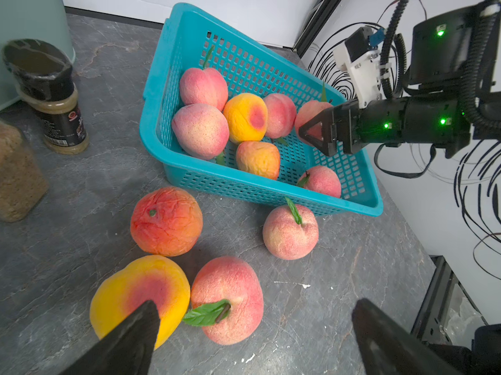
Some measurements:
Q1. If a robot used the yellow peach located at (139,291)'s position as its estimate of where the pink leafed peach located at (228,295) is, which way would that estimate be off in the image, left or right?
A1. Left

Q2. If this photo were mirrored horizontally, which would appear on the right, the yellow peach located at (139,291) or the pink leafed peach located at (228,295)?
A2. The yellow peach

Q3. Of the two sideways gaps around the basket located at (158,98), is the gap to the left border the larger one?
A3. No

